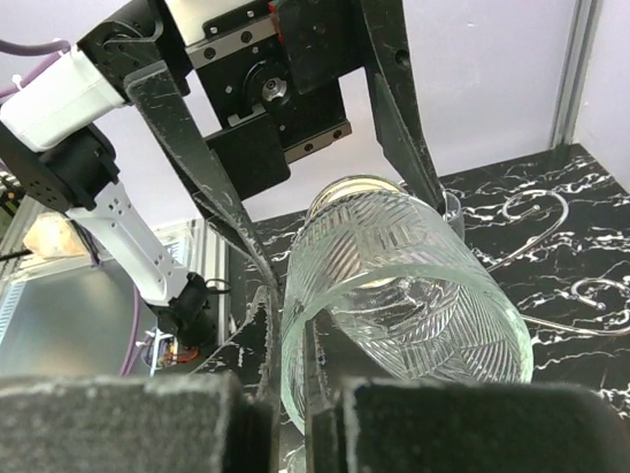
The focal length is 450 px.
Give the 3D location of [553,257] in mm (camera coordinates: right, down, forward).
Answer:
(391, 34, 745)

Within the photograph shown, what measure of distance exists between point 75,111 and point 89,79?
0.154ft

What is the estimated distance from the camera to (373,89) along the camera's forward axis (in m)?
0.243

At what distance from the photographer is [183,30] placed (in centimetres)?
21.7

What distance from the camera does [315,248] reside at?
0.144 metres

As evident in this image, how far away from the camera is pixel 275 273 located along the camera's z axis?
22.5cm

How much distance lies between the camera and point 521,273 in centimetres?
73.7

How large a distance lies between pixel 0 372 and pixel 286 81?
86.9 cm

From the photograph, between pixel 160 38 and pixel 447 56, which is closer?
pixel 160 38

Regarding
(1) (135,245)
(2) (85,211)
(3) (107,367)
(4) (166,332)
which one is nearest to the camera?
(2) (85,211)

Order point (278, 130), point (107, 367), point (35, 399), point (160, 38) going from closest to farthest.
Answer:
point (35, 399) → point (278, 130) → point (160, 38) → point (107, 367)

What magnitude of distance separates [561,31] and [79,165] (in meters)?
0.810

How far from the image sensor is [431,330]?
147 mm

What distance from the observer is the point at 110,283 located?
916mm

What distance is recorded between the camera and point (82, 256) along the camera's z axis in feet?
3.257

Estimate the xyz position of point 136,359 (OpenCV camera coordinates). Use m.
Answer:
(-0.311, 0.214, 0.769)

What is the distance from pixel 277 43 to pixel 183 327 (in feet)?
1.808

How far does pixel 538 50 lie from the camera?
2.684 feet

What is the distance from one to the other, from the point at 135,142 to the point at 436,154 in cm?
60.7

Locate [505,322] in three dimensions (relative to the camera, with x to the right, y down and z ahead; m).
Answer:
(0.054, 0.024, 0.128)

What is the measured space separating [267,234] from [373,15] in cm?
72.3

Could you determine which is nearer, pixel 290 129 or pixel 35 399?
pixel 35 399

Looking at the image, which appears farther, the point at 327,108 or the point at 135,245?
the point at 135,245
